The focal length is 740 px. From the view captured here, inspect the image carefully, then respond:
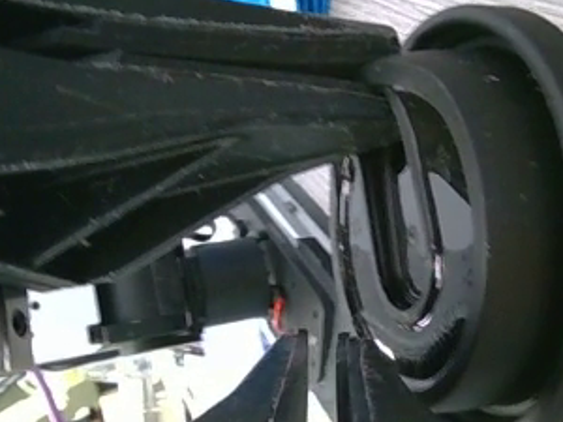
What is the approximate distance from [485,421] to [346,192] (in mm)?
60

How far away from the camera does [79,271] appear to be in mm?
157

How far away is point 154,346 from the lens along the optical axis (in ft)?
1.642

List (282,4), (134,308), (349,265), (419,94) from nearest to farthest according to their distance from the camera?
(419,94) → (349,265) → (282,4) → (134,308)

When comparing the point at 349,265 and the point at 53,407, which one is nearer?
the point at 349,265

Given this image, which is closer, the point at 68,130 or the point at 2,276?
the point at 68,130

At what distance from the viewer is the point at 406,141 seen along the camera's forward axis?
0.452 ft

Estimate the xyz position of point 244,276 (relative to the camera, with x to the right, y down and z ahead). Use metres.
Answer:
(-0.026, 0.048, 0.533)

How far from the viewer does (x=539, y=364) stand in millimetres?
120

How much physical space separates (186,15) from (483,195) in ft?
0.188

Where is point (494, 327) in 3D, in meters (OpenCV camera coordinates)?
(0.034, 0.019, 0.115)

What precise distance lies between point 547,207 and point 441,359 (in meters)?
0.034

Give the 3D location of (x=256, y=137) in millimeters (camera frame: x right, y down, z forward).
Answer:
(-4, -13, 138)

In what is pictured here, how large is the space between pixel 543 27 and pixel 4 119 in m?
0.086

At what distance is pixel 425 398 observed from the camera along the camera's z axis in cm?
13.1

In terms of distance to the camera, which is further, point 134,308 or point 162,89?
point 134,308

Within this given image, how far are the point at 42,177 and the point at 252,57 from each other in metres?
0.043

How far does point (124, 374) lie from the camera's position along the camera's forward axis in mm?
1518

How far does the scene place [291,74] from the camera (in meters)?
0.136

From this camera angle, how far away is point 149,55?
0.412ft

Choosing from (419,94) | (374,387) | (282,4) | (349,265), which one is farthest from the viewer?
(282,4)

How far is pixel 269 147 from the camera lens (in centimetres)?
14.3

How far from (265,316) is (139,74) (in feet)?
1.476
